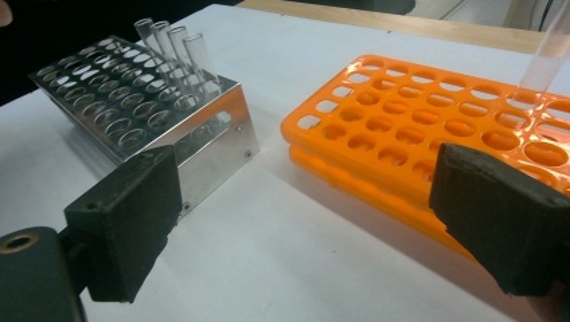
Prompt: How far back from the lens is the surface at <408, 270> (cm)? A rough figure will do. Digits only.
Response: 18

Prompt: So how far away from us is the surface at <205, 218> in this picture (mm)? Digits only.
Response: 232

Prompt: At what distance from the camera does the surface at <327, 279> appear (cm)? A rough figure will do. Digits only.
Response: 18

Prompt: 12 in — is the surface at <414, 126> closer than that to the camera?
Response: Yes

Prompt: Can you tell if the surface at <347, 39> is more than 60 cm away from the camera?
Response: No

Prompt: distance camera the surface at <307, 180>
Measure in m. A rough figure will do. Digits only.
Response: 0.24

